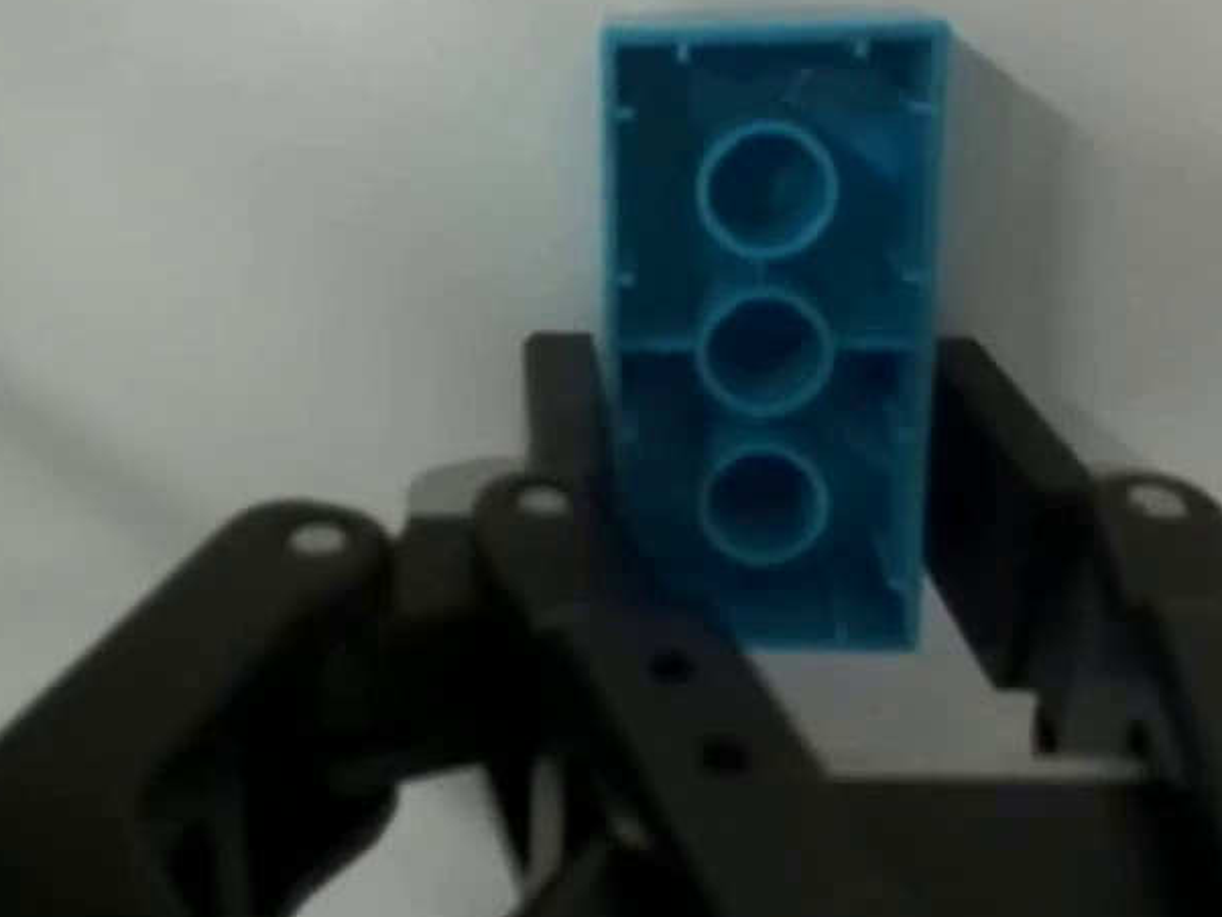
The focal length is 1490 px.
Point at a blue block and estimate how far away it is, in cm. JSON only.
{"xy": [777, 114], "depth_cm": 14.4}
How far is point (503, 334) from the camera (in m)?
0.174
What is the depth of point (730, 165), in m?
0.145
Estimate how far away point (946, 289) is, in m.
0.167
